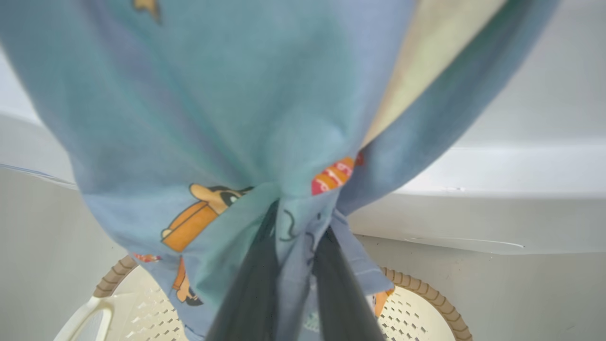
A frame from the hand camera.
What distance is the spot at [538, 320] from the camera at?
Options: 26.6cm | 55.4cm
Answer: 26.6cm
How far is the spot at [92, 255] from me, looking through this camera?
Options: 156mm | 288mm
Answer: 288mm
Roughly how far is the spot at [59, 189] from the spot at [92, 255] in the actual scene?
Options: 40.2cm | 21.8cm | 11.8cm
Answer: 11.8cm
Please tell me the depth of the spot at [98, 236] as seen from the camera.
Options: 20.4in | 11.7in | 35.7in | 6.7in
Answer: 11.7in
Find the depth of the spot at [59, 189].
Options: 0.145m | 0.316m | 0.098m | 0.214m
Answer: 0.316m
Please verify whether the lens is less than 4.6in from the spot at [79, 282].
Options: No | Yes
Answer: No
